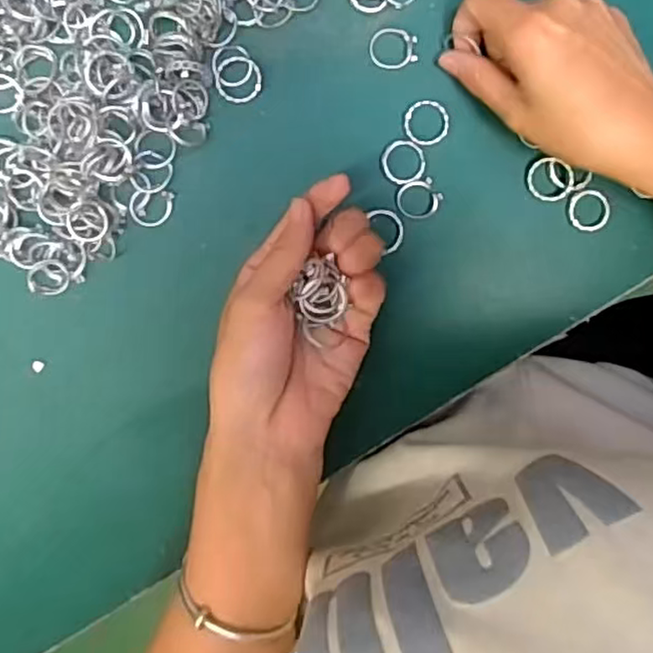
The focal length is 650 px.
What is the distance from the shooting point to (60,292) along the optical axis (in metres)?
0.35

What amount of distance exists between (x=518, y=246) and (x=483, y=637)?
195 millimetres

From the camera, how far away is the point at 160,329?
358 mm

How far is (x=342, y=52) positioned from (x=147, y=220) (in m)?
0.14

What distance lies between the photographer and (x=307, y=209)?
0.29 meters

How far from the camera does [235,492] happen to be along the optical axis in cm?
30.5

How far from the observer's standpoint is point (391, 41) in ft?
1.03

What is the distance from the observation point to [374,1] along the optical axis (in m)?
0.31

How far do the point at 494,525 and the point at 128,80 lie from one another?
256 mm

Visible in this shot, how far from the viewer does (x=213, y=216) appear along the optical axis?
34.3cm

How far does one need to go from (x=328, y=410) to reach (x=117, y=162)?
0.527 feet

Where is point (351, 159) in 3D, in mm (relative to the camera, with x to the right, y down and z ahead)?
(14, -92, 332)

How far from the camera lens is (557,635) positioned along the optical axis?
8.13 inches

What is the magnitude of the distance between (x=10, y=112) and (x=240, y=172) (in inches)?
4.69

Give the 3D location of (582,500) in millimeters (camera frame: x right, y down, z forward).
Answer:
(88, 55, 228)

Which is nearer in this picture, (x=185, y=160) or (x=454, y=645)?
(x=454, y=645)

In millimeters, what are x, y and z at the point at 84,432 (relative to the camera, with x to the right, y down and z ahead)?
(-128, 50, 371)

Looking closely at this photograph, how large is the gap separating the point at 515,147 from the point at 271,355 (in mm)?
166

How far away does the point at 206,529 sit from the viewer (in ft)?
1.04
